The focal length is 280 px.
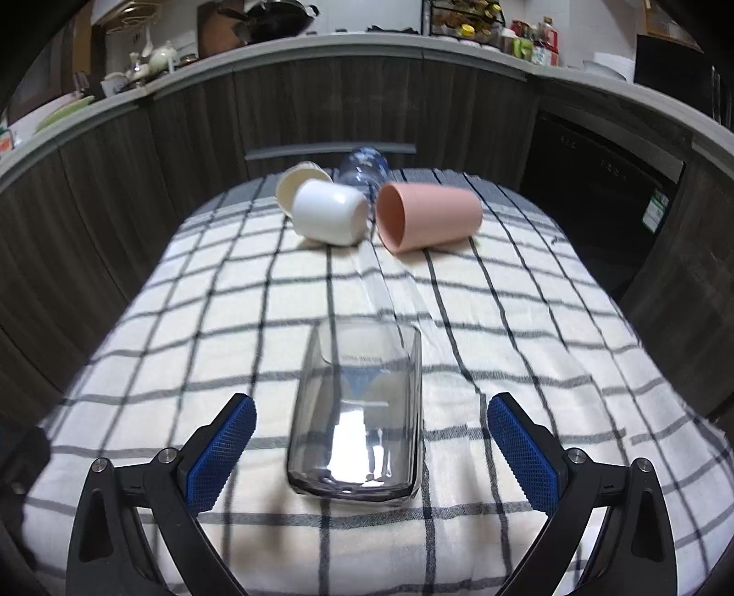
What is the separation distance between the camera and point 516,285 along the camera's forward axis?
0.888ft

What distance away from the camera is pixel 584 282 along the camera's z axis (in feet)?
0.924

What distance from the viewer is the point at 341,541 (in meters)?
0.121

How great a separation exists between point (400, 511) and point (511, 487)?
2.88 inches

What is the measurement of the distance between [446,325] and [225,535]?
9.02 inches

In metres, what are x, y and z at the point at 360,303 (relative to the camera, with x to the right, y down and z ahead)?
(-0.009, -0.010, 0.249)

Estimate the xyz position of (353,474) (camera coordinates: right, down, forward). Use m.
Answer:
(-0.008, 0.073, 0.114)

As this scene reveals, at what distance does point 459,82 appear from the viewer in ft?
2.094

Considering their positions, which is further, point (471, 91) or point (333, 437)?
point (471, 91)

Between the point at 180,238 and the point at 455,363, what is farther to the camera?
the point at 180,238

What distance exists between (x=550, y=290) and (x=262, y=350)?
11.64 inches

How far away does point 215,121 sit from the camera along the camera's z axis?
2.282 feet

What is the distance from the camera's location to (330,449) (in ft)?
0.399

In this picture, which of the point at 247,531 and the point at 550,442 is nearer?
the point at 550,442

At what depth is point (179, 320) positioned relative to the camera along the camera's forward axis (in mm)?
228

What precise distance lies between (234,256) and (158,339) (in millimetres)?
131

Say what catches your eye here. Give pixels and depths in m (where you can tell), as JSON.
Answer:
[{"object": "clear glass cup", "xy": [360, 412]}, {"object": "white cup", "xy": [328, 211], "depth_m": 0.267}, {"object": "cream cup", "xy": [296, 185]}, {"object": "checked cloth", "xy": [527, 330], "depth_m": 0.228}, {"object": "clear plastic bottle", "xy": [364, 165]}, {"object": "pink cup", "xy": [426, 215], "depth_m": 0.260}]

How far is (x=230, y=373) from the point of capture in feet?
0.640
